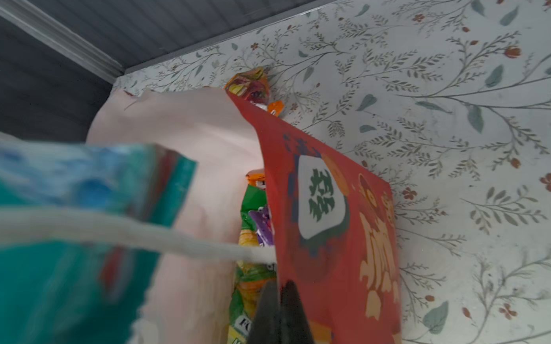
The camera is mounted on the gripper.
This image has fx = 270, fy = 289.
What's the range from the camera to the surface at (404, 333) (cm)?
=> 28.8 centimetres
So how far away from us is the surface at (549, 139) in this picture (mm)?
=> 267 millimetres
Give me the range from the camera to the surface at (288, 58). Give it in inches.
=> 18.5 inches
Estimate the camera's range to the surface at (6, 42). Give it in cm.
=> 59.8 centimetres
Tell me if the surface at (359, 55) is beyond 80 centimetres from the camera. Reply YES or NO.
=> NO
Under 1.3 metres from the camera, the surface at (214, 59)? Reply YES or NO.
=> YES
